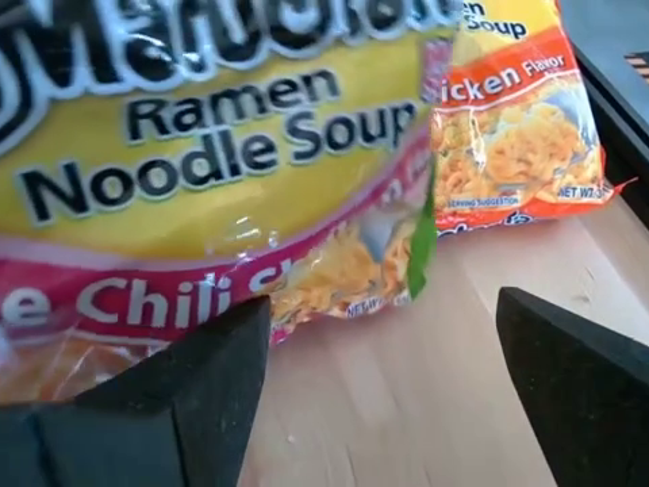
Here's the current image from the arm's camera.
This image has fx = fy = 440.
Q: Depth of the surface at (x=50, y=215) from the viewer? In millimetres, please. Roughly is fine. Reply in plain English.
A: The surface at (x=50, y=215) appears at a camera distance of 77 mm.
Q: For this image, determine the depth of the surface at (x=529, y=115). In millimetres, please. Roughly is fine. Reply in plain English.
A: The distance from the camera to the surface at (x=529, y=115) comes out to 162 mm.
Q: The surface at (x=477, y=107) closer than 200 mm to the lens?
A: yes
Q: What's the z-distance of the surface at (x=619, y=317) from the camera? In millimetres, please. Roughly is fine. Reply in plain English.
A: The depth of the surface at (x=619, y=317) is 171 mm.
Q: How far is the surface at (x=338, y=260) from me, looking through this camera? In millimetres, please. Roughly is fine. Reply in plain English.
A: The photo places the surface at (x=338, y=260) at a depth of 113 mm.
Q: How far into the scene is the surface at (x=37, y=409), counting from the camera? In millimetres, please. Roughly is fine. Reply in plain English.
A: The depth of the surface at (x=37, y=409) is 38 mm.
